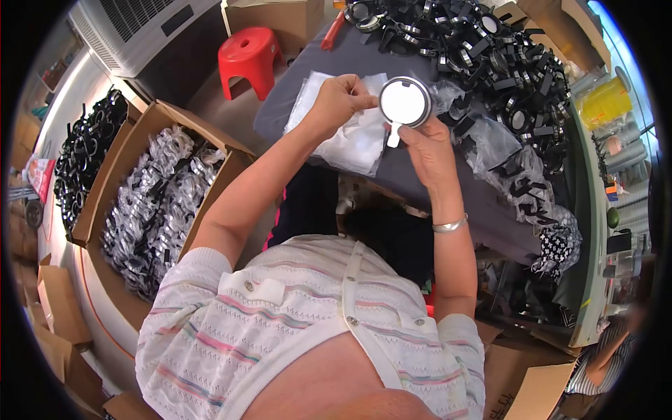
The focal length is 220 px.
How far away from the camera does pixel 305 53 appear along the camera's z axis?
0.44 meters

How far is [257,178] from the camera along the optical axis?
285 mm

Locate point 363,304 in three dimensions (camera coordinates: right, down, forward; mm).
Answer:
(30, 111, 222)

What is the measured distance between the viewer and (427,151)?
25.2cm

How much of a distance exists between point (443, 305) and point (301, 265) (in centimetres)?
24.3

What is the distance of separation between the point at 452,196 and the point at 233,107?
40.91 inches

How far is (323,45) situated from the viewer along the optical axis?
0.43m

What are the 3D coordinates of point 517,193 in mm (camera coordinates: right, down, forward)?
(419, -28, 367)

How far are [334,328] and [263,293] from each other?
0.08m

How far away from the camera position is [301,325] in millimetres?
170

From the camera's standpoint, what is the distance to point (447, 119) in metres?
0.41

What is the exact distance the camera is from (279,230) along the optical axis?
0.48 metres

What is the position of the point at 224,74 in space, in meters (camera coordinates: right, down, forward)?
(-0.520, -0.607, 0.757)

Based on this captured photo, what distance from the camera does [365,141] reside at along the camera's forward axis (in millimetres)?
376

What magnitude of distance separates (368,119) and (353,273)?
268mm

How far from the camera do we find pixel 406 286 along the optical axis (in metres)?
0.28

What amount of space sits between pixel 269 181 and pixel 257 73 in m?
0.76

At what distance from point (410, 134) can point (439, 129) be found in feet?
0.15
